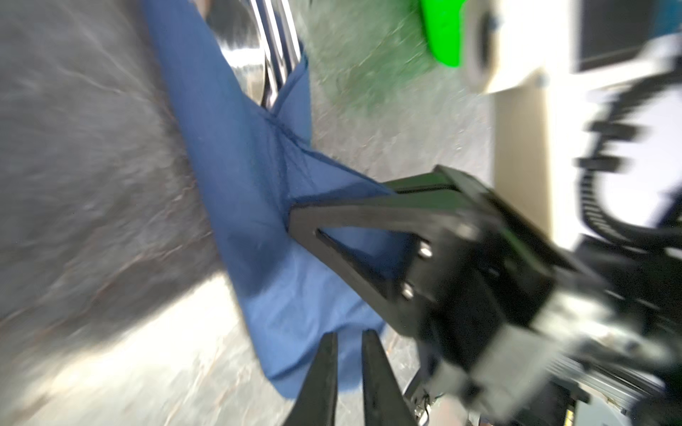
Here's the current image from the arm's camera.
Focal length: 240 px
The shiny silver metal utensils at pixel (240, 55) is located 0.12m from the end effector's fingertips.
